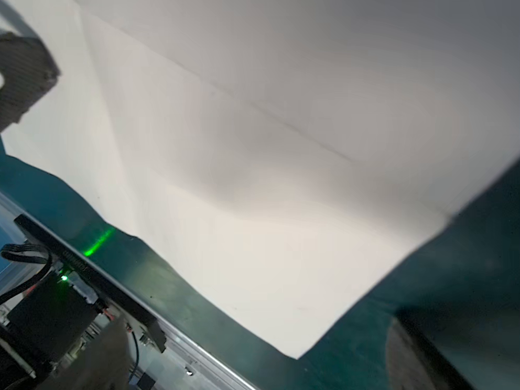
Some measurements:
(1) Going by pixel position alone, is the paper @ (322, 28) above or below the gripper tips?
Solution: above
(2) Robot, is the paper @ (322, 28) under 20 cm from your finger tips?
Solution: yep
